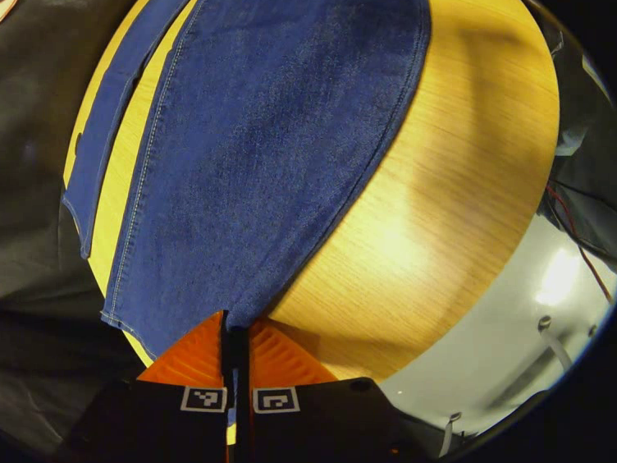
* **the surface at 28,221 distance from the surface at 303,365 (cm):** 79.7
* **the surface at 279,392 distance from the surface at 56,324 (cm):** 80.3
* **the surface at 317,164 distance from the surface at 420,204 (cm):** 4.7
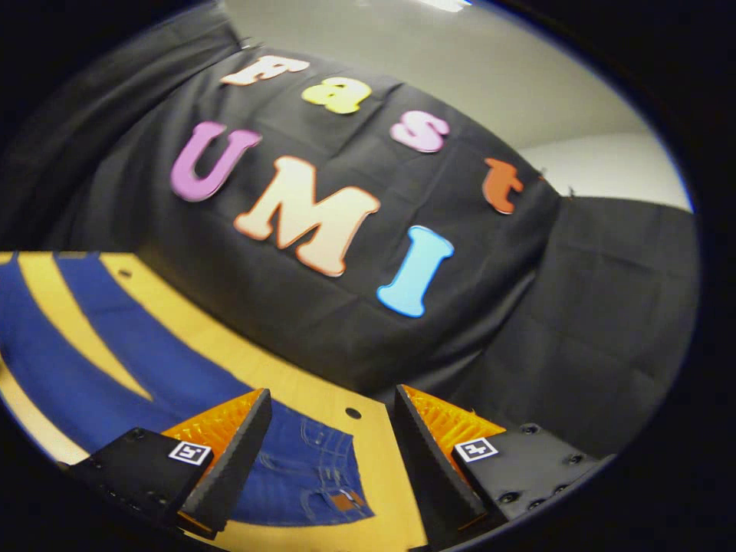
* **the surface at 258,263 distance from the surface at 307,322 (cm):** 24.0
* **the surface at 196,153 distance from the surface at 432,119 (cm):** 86.8
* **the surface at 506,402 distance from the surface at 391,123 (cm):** 120.8
